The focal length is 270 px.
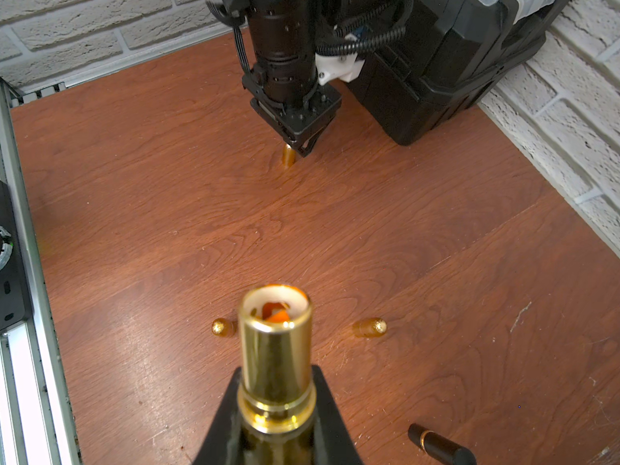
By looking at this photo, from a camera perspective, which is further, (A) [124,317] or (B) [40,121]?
(B) [40,121]

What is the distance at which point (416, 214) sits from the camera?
1.345 feet

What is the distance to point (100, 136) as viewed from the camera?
38.4cm

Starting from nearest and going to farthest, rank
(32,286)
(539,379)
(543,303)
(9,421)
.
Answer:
(9,421) < (32,286) < (539,379) < (543,303)

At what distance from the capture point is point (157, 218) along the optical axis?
354 mm

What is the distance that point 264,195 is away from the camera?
386 millimetres

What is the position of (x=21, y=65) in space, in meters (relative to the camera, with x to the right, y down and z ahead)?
(-0.477, -0.257, 0.397)

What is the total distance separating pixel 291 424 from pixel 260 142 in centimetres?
39.8

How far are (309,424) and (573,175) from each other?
0.582m

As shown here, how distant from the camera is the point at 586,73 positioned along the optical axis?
40.6 centimetres

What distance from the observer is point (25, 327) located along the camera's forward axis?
11.34 inches

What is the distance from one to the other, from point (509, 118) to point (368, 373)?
465mm

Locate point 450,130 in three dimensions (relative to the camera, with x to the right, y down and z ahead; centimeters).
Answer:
(22.7, -15.7, 47.2)

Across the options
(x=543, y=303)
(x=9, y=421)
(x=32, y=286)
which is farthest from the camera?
(x=543, y=303)

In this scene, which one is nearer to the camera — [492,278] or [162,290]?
[162,290]

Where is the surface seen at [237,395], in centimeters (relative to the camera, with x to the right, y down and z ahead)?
(-2.1, 4.4, 7.7)

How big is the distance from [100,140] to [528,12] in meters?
0.562

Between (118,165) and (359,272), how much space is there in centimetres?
37.3

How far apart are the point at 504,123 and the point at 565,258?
23.2 cm

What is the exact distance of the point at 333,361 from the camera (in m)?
0.327

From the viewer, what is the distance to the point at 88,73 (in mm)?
445

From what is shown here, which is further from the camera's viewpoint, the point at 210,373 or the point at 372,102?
the point at 372,102

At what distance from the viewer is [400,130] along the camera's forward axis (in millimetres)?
426
